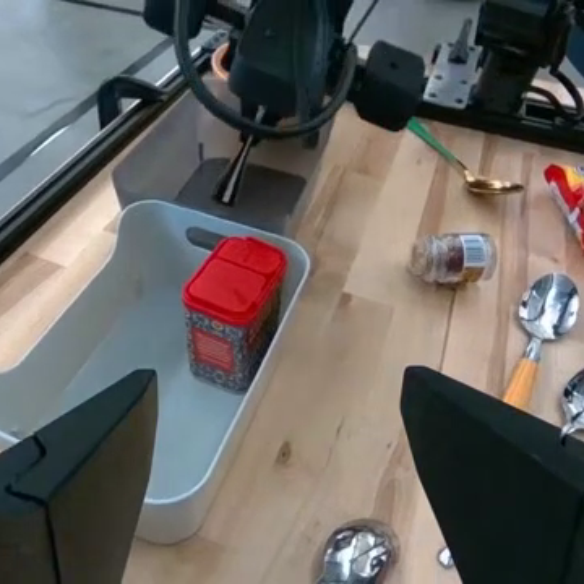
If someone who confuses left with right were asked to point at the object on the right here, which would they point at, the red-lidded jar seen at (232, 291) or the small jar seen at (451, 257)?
the red-lidded jar
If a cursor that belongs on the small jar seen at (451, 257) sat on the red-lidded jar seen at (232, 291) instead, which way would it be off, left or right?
left
